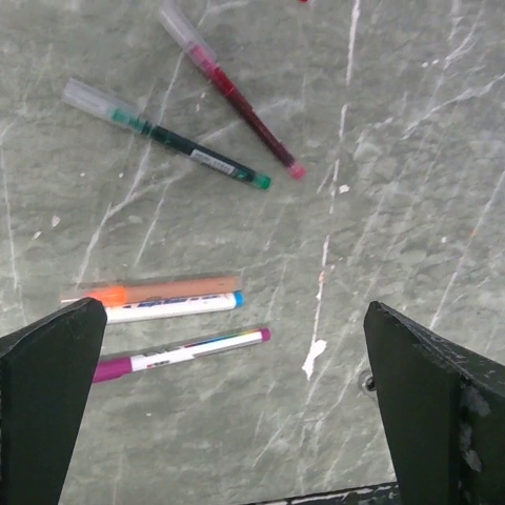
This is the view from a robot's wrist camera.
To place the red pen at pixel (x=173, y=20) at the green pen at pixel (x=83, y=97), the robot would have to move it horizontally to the left in the image.
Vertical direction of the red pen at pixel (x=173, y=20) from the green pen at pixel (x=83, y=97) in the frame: up
